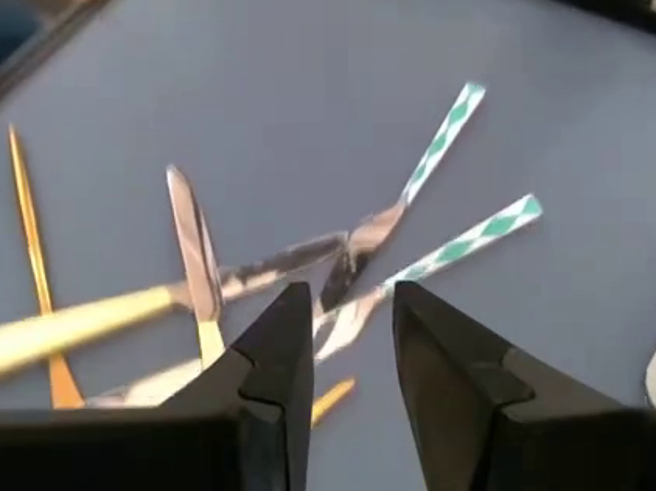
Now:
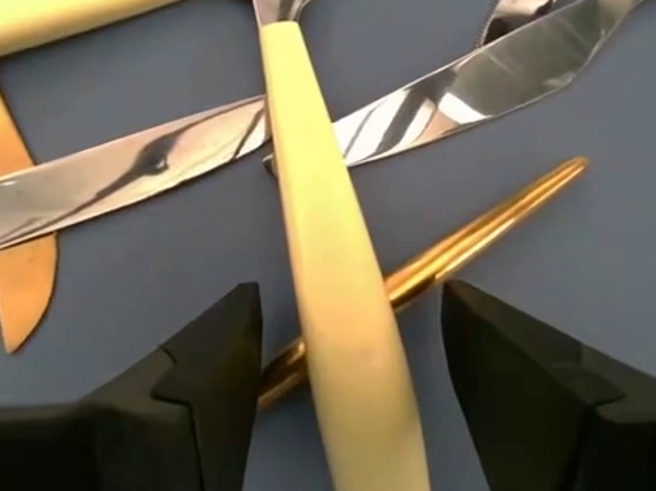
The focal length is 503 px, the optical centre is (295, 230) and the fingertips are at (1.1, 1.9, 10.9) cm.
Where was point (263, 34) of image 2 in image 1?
[199, 328]
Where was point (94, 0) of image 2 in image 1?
[117, 319]
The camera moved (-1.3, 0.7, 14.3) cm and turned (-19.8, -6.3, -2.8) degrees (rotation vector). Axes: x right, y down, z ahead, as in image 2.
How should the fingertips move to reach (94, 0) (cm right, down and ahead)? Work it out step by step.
In image 1: (117, 319)
Lens distortion: small
Without the rotation = (117, 319) rotated by (19.8, 6.3, 2.8) degrees = (178, 136)
Parallax in y = 136 - 0 = 136 px
Pixels from centre = 136 - 230 = -94 px
Depth = (focal length * move down - pixels from centre * move ahead) / parallax = (503 * 0.7 - (-94) * 14.3) / 136 = (352.1 - (-1344.2)) / 136 = 1696.3 / 136 = 12.5 cm
Right of the camera = (x - centre x) * depth / focal length = (94 - 295) * 12.5 / 503 = -5.0 cm
Down from the camera = (y - centre y) * depth / focal length = (0 - 230) * 12.5 / 503 = -5.7 cm
Offset = (right, down, depth) - fingertips = (-5.0, -5.7, 12.5) - (1.1, 1.9, 10.9) = (-6.1, -7.6, 1.6) cm
Would the fingertips close on that exact spot? no
